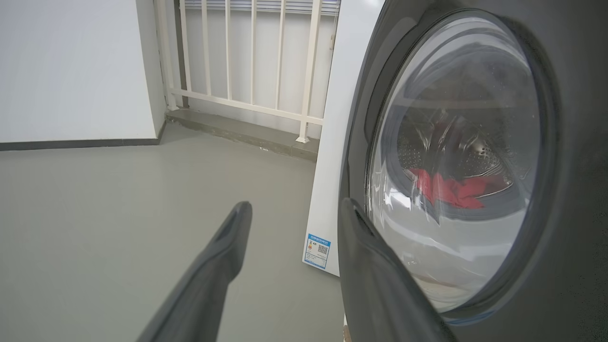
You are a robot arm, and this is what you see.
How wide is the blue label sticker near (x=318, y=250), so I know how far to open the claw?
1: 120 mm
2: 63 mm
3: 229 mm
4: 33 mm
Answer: 2
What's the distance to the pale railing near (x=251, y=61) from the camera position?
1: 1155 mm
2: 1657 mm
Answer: 1
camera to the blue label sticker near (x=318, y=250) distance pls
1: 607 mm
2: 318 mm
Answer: 1
